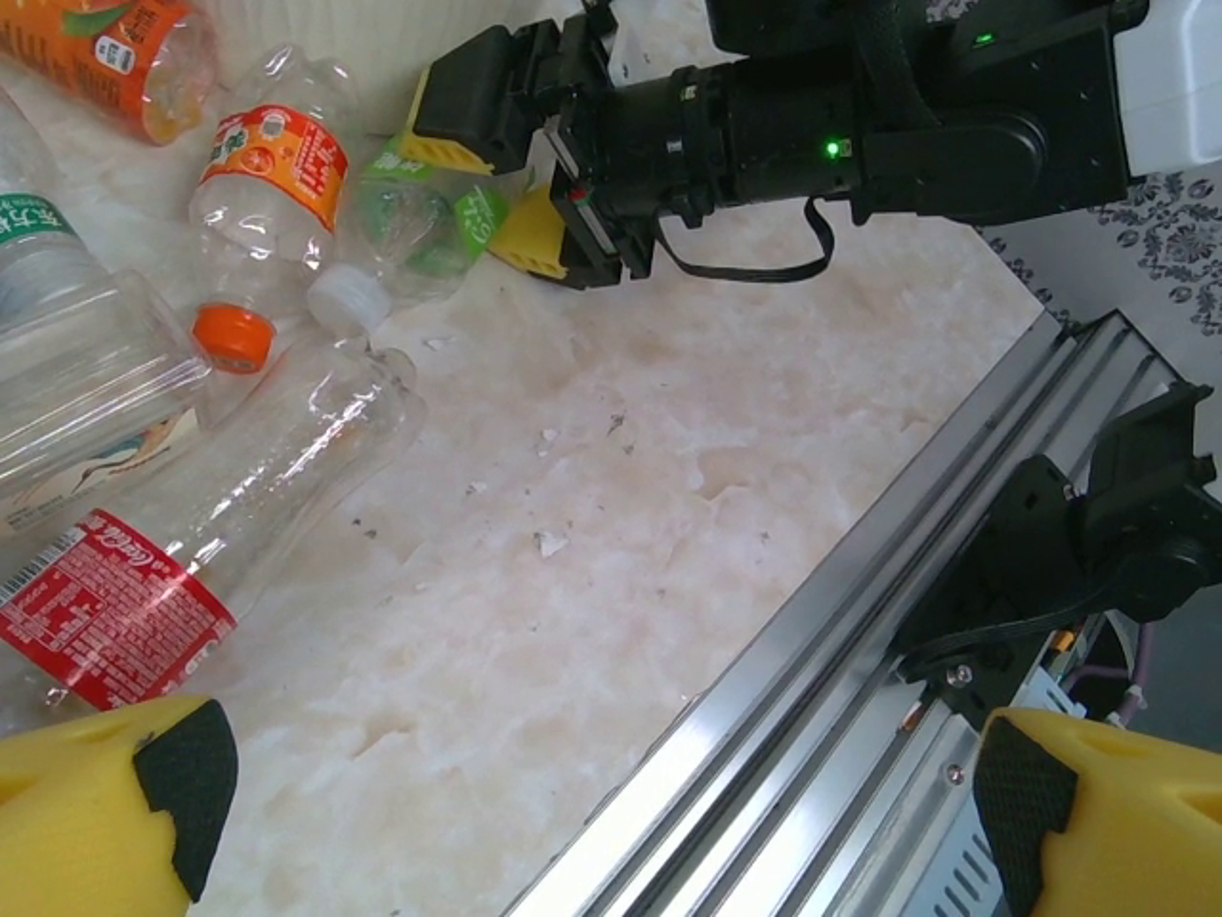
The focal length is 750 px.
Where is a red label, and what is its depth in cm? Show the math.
Position in the image: (104, 612)
Edges: (41, 555), (178, 682)
Apparent size = √((178 − 41)² + (682 − 555)²) = 187 px
Physical size ≈ 5.7 cm
Distance = focal length × physical size ÷ apparent size = 750 × 5.7 ÷ 187 = 22.9 cm
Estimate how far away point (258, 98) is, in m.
0.34
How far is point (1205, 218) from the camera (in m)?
0.55
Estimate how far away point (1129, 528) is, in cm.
34.3
